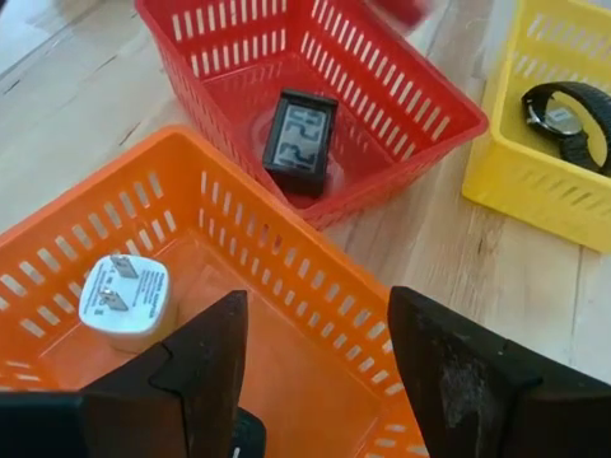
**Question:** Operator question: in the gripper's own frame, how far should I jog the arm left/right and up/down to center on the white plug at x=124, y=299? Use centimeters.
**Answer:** left by 7.0, down by 2.0

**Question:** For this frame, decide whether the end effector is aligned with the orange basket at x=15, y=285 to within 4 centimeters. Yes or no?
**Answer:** no

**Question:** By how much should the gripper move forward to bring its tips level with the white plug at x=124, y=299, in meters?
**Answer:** 0.039

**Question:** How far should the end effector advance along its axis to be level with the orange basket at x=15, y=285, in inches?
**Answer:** 1.3

